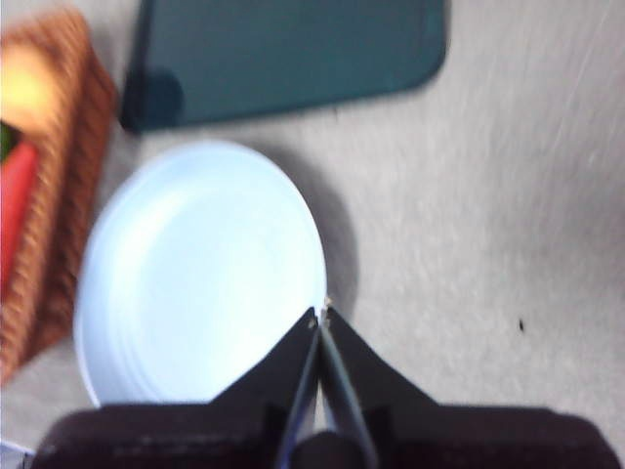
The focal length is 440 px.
### I need to know whether the blue plate near <195, 275> is less than 40 cm from the hand's fingertips. Answer in JSON.
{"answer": true}

